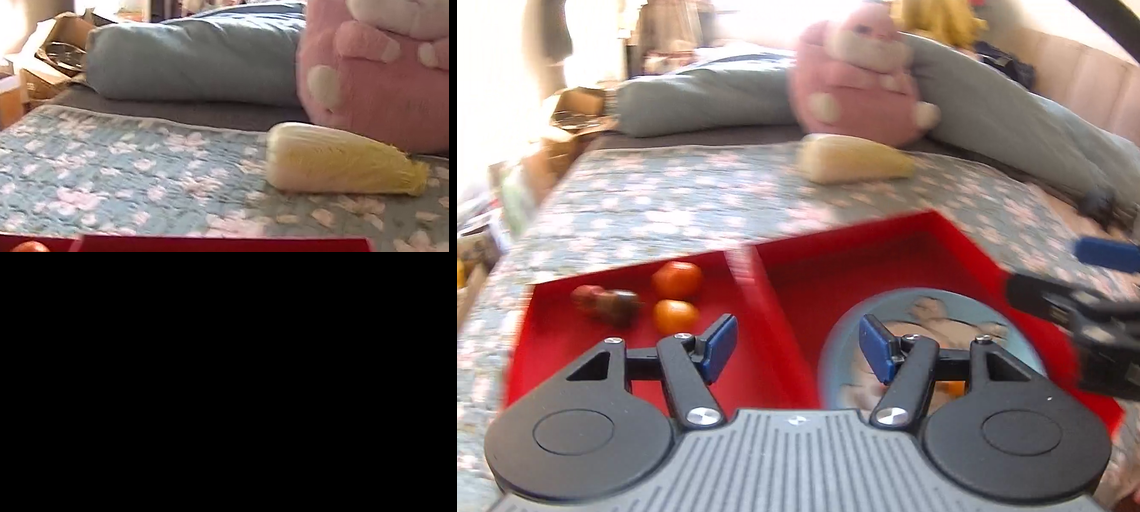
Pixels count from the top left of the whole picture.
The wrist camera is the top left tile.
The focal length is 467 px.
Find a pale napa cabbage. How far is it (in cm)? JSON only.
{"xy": [339, 167], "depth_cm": 54.0}
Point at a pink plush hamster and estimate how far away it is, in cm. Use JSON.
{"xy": [392, 41], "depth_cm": 64.1}
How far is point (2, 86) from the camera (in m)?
1.46
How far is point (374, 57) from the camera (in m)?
0.65
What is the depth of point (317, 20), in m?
0.71
